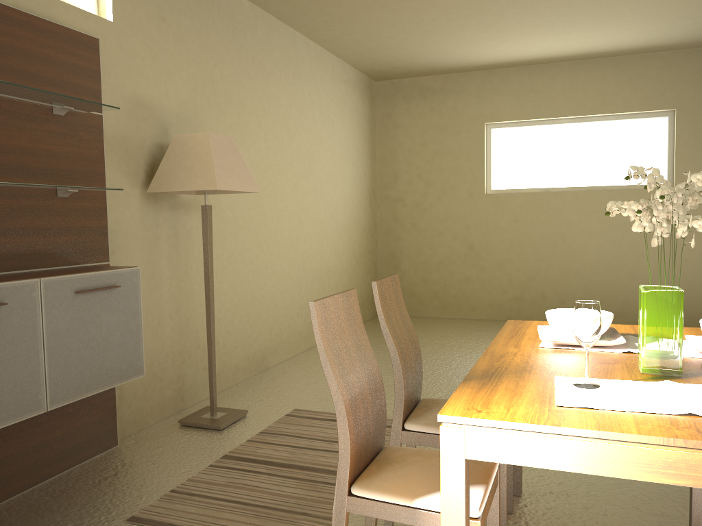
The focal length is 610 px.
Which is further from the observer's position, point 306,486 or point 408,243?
point 408,243

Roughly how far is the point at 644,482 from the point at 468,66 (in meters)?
5.30

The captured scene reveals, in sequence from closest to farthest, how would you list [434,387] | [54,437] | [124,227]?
[54,437], [124,227], [434,387]

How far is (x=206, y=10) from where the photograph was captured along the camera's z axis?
4.27 m

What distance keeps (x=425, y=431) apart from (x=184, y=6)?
3.23 m

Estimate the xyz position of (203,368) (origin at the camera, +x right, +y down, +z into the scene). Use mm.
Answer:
(-1036, 741, 4284)

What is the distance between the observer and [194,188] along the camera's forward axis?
349 centimetres

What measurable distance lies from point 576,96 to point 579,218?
1.38 metres

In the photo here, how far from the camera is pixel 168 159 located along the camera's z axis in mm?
3621

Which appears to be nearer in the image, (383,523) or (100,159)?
(383,523)

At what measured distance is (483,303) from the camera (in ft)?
24.3

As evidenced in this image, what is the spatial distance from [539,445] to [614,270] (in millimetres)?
6055

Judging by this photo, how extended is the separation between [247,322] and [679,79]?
523cm

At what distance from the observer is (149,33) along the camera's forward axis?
3.72 meters

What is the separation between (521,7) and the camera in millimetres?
5061

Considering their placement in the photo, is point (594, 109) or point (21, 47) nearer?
point (21, 47)

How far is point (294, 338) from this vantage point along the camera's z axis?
5613 millimetres

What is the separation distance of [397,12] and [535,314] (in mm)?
3860

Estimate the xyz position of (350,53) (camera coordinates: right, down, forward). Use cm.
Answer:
(0, -220, 636)

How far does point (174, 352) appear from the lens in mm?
3975

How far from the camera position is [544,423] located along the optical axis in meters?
1.37

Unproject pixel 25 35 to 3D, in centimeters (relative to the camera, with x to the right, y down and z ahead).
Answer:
(-153, -107, 285)

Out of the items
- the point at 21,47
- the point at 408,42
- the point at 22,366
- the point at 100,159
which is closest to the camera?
the point at 22,366
